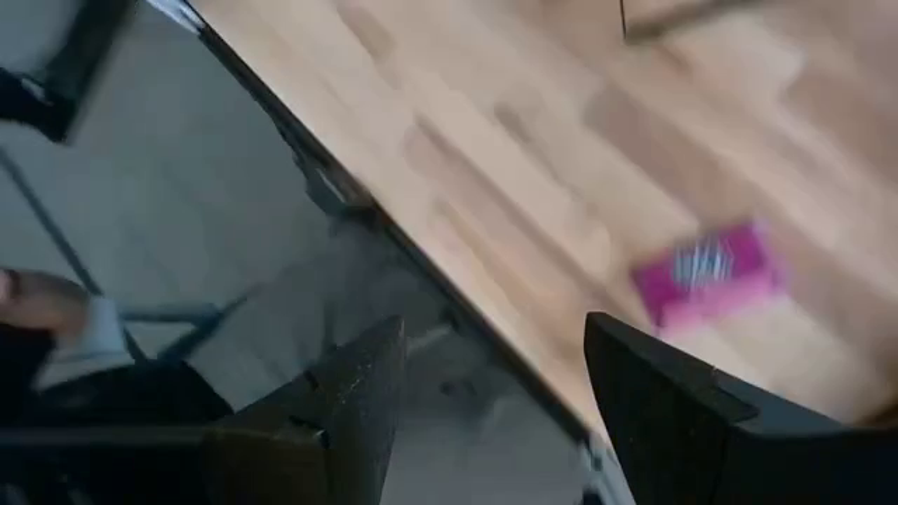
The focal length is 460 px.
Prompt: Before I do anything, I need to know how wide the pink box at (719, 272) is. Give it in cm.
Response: 4.1 centimetres

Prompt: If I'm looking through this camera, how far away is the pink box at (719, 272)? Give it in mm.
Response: 245 millimetres

